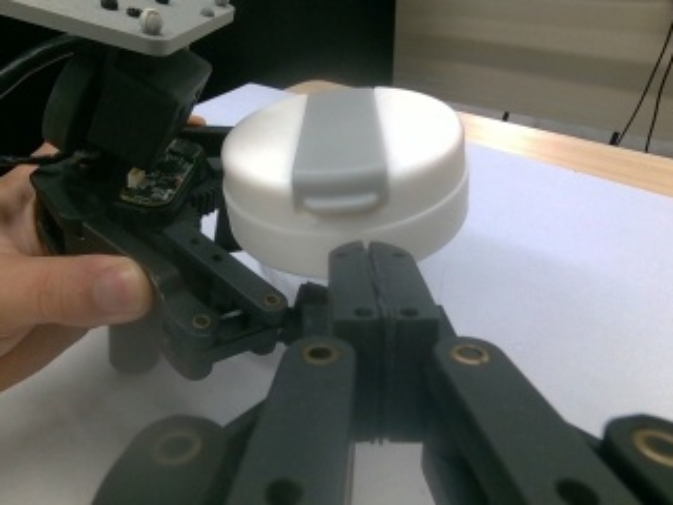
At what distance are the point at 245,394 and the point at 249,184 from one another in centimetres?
11.8

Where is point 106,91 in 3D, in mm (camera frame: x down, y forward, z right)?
(-46, 128, -66)

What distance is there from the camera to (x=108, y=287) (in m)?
0.117

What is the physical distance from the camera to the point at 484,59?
4.695 feet

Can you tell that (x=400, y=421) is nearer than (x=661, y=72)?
Yes

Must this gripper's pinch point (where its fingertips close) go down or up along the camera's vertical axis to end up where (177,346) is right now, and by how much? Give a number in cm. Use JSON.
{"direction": "down", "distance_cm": 1.8}

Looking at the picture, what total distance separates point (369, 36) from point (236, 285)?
126.2 centimetres

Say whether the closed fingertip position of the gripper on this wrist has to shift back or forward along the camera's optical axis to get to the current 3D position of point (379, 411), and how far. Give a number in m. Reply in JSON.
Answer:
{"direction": "back", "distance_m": 0.032}

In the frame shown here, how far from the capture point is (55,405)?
0.210 m

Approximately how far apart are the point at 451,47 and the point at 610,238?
138.3cm

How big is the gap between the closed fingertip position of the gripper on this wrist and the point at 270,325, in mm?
31

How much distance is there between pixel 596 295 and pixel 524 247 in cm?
4.8

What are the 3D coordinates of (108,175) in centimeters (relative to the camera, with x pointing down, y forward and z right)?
(-2.4, 14.3, -7.2)

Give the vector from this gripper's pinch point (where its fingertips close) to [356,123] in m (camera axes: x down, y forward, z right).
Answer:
(-0.047, 0.030, 0.000)

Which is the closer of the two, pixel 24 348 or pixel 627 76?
pixel 24 348

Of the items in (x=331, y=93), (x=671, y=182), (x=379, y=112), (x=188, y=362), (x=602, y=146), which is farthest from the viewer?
(x=602, y=146)

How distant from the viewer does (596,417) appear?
0.185 meters

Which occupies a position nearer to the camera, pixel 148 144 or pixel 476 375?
pixel 476 375

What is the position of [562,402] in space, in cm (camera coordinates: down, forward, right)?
(6.3, 19.1, 9.4)

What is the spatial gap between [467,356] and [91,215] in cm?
11.3

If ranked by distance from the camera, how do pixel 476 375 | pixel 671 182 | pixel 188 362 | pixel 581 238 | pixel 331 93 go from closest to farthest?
pixel 476 375
pixel 188 362
pixel 331 93
pixel 581 238
pixel 671 182

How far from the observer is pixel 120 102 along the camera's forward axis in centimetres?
12.8

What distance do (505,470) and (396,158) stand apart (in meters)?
0.081

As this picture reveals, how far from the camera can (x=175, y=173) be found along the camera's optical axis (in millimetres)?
152

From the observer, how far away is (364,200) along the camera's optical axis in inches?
3.99

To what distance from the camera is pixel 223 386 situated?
0.695ft

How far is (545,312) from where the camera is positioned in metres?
0.231
